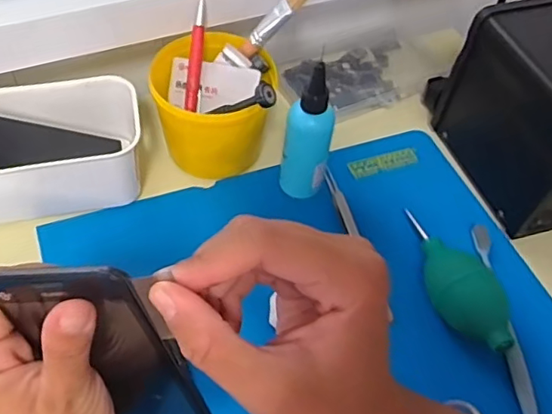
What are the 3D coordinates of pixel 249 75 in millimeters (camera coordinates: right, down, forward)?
(-24, -117, 489)

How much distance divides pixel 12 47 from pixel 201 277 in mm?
421

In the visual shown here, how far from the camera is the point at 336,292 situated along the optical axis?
0.22 m

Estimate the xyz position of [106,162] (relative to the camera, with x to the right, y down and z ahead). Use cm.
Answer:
(-14.0, -3.7, 44.4)

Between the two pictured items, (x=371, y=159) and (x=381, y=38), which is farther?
(x=381, y=38)

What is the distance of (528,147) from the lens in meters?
0.46

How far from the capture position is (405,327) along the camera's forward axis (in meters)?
0.44

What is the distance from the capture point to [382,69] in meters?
0.63

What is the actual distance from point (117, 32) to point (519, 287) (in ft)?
1.46

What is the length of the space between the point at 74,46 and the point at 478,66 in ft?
1.25

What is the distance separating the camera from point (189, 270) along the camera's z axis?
0.22 metres

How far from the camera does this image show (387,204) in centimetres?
51.0

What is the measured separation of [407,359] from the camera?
0.43 m

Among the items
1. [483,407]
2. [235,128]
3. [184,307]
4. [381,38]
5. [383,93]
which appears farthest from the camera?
[381,38]

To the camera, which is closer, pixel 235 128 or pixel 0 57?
pixel 235 128

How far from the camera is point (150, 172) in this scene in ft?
1.70

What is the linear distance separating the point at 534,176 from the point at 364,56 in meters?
0.26

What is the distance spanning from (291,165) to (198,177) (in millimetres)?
91

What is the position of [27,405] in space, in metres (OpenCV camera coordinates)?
(-0.111, 0.089, 0.236)

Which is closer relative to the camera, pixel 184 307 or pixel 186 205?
pixel 184 307

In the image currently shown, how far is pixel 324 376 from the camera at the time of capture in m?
0.22

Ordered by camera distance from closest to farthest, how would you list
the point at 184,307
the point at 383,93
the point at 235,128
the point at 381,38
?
the point at 184,307
the point at 235,128
the point at 383,93
the point at 381,38

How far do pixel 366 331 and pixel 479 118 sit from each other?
0.34 metres
